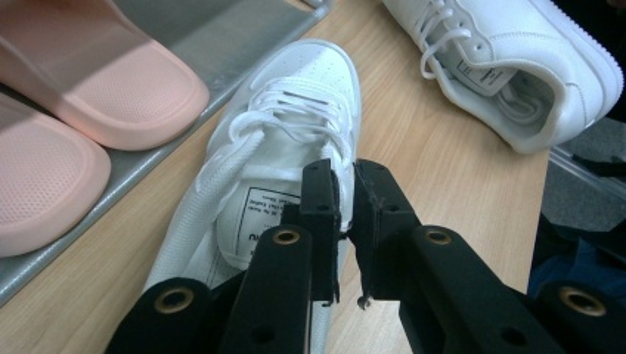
[request] Between pixel (216, 177) and pixel (287, 140), which is at greater depth?
Options: pixel (287, 140) | pixel (216, 177)
[reply] pixel (287, 140)
[request] What is the distance between the camera and pixel (73, 170)?
Options: 369 millimeters | 190 millimeters
[reply] 190 millimeters
[request] distance pixel (508, 117) and pixel (216, 177)
Options: 309 millimeters | 74 millimeters | 151 millimeters
[reply] 309 millimeters
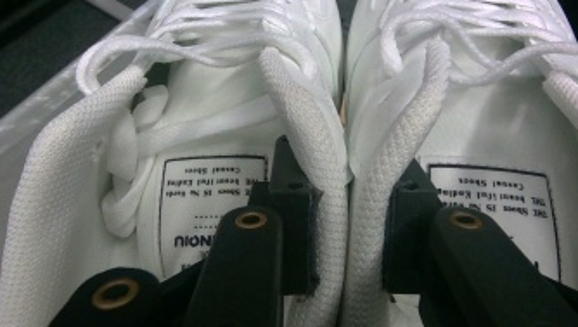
[request] Between pixel (59, 25) and pixel (14, 132), which is at greater depth?
Options: pixel (59, 25) | pixel (14, 132)
[reply] pixel (59, 25)
[request] What is the distance between the camera and pixel (113, 6)?
Options: 1466 millimeters | 3122 millimeters
[reply] 1466 millimeters
[request] distance pixel (83, 25) and pixel (59, 25)
Options: 157 millimeters | 94 millimeters
[reply] 94 millimeters
